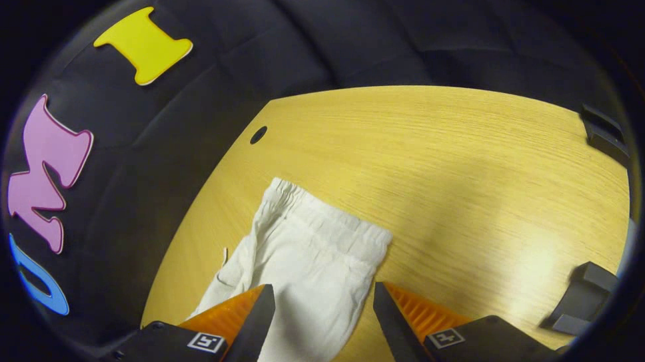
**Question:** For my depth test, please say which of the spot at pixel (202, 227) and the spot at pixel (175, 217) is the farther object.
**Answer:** spot at pixel (175, 217)

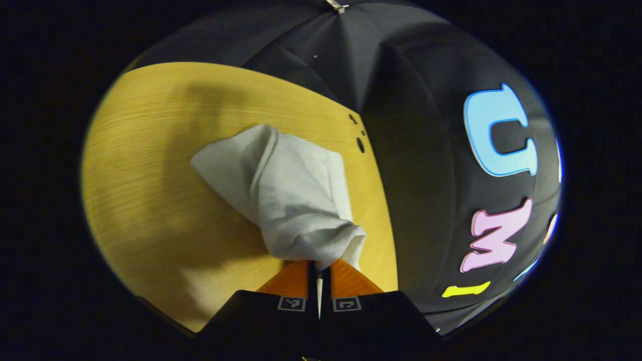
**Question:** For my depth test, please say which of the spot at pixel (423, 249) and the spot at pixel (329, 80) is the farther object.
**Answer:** spot at pixel (423, 249)

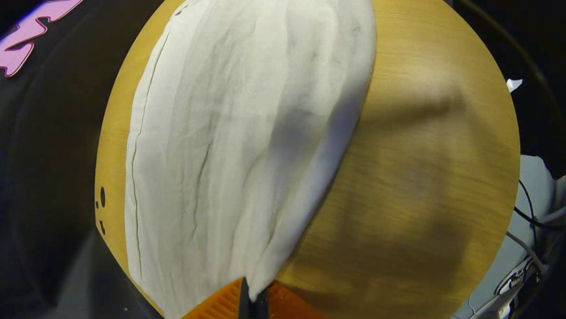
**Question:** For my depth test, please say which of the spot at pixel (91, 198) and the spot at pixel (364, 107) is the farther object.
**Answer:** spot at pixel (91, 198)

